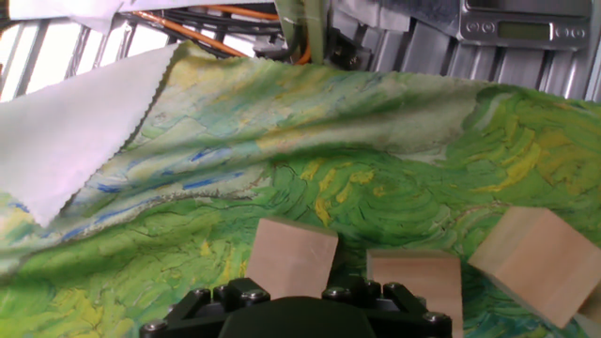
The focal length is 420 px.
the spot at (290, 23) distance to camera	28 centimetres
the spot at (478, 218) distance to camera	35 centimetres
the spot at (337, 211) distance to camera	36 centimetres
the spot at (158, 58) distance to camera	37 centimetres
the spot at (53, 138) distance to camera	37 centimetres
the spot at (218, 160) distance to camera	35 centimetres
